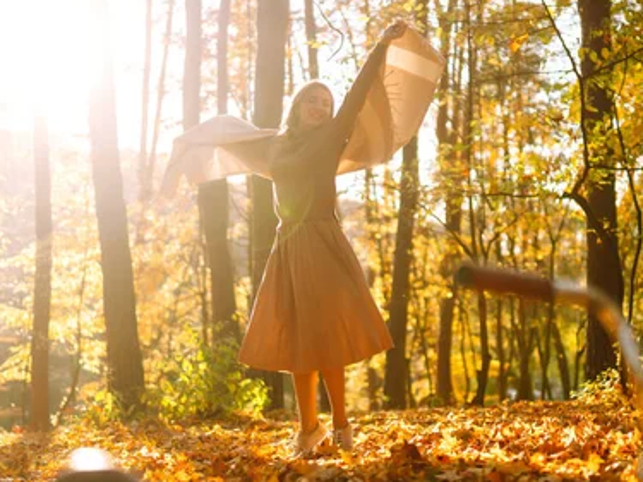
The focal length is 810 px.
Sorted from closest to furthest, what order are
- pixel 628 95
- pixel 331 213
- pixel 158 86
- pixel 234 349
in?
1. pixel 331 213
2. pixel 628 95
3. pixel 234 349
4. pixel 158 86

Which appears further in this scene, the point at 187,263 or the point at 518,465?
the point at 187,263

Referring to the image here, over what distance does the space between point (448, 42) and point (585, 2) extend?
718 centimetres

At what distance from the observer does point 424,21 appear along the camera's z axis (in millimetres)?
13730

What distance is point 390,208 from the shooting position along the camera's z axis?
23261mm

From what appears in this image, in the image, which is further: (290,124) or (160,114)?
(160,114)

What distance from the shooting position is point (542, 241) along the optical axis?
26845 millimetres

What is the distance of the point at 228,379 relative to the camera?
1075 cm

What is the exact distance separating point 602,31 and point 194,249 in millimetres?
21388

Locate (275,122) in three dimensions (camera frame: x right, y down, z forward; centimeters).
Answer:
(-64, -164, 1140)

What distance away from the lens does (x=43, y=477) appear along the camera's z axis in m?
5.85

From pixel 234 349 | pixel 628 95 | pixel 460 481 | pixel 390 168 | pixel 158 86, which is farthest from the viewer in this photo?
pixel 158 86

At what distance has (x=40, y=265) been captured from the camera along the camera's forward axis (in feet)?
54.9

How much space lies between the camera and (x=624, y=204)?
18.4 m

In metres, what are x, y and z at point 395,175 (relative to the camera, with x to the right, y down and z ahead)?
(1.66, -1.46, 18.27)

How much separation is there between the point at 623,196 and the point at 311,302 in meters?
14.7

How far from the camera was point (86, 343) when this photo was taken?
2512 centimetres

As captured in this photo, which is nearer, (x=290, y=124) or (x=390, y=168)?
(x=290, y=124)

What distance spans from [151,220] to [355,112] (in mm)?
19634

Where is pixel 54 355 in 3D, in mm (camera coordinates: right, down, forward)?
(-15199, 6553, 46795)

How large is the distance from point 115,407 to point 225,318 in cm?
250

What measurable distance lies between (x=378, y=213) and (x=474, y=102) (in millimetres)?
4672
